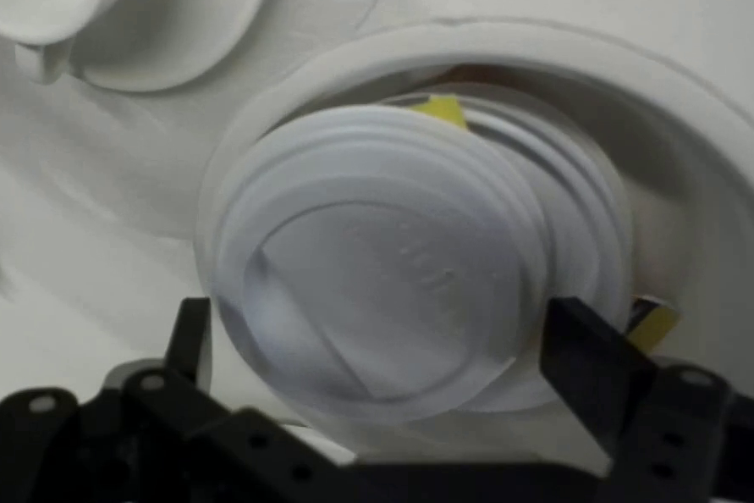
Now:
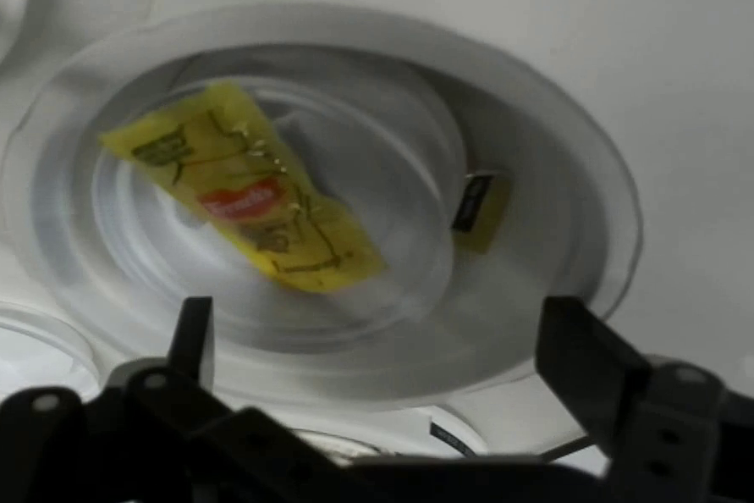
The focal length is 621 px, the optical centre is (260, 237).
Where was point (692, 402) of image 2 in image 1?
on the gripper
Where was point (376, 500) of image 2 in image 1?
on the gripper
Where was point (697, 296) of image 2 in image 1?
out of view
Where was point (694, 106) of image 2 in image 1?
out of view
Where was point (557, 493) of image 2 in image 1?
on the gripper
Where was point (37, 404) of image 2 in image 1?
on the gripper
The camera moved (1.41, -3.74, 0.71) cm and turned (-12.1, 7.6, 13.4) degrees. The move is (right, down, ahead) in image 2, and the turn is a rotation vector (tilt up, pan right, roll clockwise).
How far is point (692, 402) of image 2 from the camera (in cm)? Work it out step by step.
Match in image 1: it moves with the camera, so can't triangulate
Depth by eye ≈ 10.8 cm
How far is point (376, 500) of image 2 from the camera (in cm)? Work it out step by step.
Match in image 1: it moves with the camera, so can't triangulate
Depth by eye ≈ 7.7 cm
